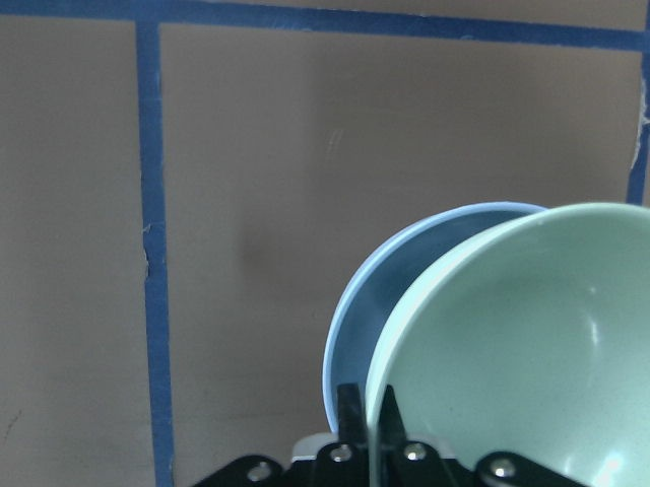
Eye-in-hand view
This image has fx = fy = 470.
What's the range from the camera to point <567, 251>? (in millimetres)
156 millimetres
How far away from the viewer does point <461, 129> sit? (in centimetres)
22.8 centimetres
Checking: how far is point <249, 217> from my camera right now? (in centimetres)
22.2 centimetres
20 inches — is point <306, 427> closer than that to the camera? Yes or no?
yes
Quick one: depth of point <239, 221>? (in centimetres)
22.2 centimetres
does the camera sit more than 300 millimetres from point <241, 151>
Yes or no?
no
